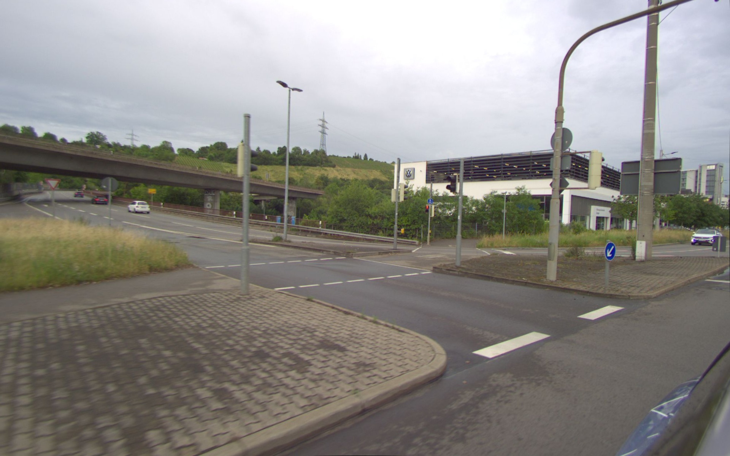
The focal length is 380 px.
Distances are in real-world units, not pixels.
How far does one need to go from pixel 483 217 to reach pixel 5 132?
66.2m

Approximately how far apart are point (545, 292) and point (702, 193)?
81230 mm

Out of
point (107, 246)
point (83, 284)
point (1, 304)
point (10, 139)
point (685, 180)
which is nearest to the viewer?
point (1, 304)

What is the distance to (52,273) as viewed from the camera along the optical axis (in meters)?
7.54

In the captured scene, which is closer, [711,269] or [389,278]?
[389,278]

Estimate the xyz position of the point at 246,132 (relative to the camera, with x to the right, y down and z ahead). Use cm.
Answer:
(-210, -164, 700)

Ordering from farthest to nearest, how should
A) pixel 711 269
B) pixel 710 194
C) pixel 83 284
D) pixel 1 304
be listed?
pixel 710 194, pixel 711 269, pixel 83 284, pixel 1 304

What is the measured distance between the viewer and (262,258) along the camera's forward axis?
13.4 meters

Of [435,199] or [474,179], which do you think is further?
[474,179]

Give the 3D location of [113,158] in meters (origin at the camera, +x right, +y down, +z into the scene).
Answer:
(-46.17, -11.79, 70.66)

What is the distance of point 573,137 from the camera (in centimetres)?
940

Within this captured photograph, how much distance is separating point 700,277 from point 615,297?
5.66 m

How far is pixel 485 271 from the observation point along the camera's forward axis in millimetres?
10601

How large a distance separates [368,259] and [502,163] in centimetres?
5948

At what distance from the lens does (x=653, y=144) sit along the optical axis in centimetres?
1642

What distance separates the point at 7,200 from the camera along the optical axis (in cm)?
5942

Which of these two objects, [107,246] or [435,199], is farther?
[435,199]

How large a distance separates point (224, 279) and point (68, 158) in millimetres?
76049

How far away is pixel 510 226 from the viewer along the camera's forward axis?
3584 cm

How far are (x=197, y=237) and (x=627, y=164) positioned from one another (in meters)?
23.1

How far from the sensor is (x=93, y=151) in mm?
67797

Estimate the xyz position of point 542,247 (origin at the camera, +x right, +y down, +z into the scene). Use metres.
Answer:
(13.43, 1.66, 27.81)

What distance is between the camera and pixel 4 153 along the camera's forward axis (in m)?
57.4
